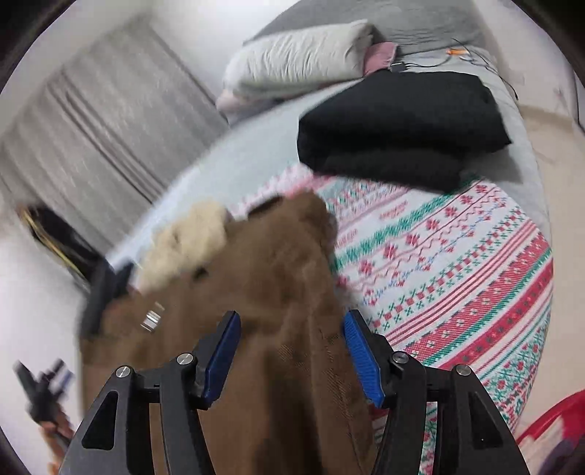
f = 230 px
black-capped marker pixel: not found
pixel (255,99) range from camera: 1194 millimeters
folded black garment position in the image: (402,121)
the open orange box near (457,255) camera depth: open orange box not visible
